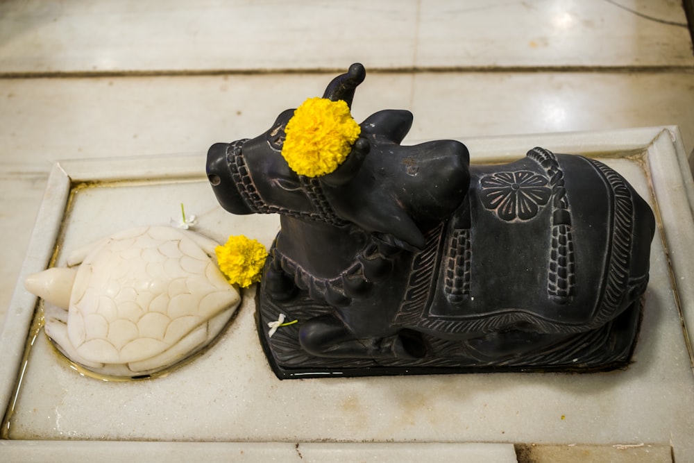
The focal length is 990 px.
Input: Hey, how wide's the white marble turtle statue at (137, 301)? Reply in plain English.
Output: In reality, the white marble turtle statue at (137, 301) is 13.3 cm wide.
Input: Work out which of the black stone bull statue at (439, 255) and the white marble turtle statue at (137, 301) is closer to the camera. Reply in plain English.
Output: Of the black stone bull statue at (439, 255) and the white marble turtle statue at (137, 301), nearest the camera position is the black stone bull statue.
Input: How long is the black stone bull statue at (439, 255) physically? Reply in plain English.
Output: The real-world length of the black stone bull statue at (439, 255) comes to approximately 33.1 cm.
